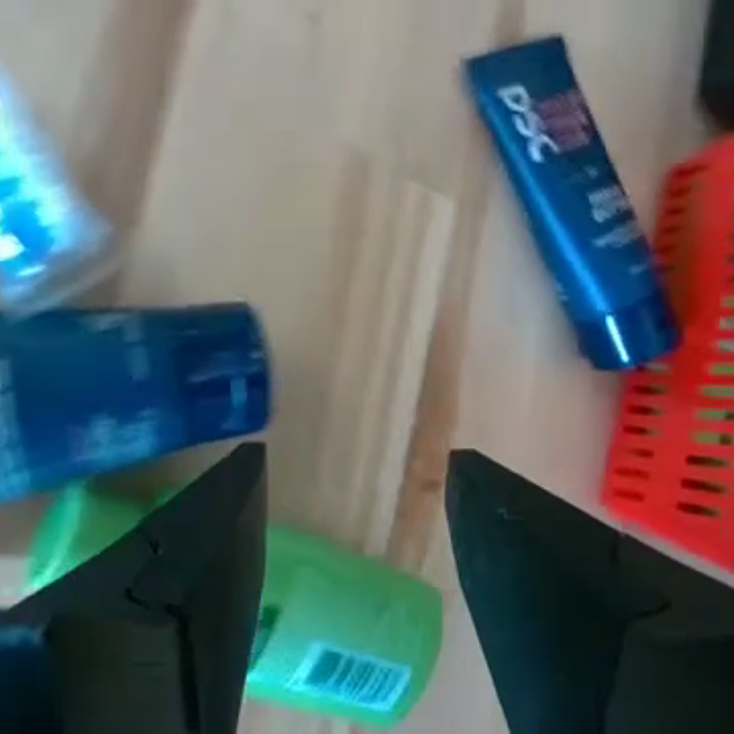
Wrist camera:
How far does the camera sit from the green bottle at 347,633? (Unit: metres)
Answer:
0.151 m
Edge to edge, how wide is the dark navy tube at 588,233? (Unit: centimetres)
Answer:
3.1 cm
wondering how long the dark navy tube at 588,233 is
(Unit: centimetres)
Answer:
10.2 cm
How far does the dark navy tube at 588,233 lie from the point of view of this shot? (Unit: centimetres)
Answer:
19.4 cm
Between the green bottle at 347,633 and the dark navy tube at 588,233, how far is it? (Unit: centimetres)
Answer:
13.2 cm
